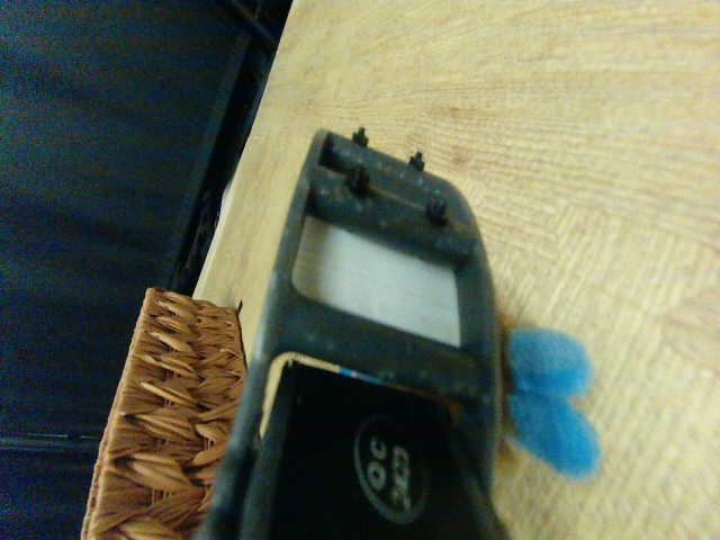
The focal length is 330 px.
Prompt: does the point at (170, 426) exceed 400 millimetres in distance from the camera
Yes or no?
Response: no

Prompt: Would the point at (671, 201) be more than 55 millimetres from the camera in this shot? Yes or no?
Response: yes

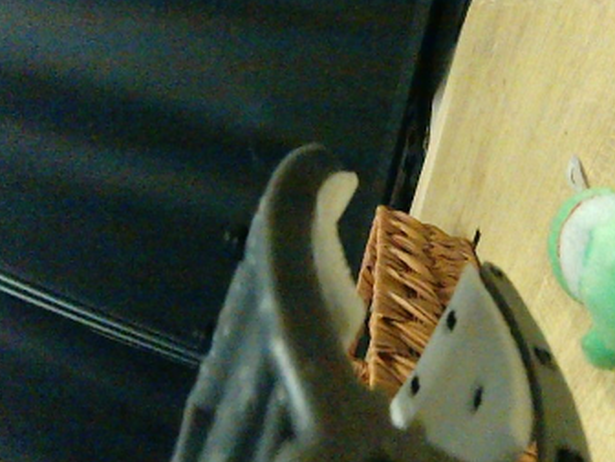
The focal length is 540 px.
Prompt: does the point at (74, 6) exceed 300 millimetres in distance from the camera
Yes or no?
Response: yes

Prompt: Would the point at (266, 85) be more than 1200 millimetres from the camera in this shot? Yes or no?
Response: no

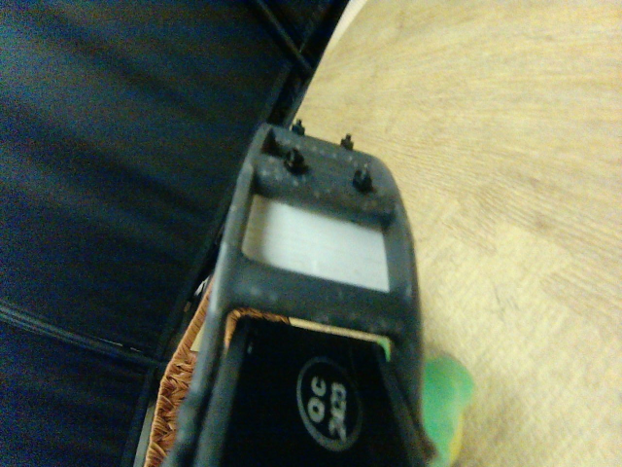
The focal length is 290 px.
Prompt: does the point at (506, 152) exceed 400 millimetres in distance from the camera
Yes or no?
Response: no

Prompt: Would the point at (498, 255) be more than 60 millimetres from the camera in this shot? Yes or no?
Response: yes

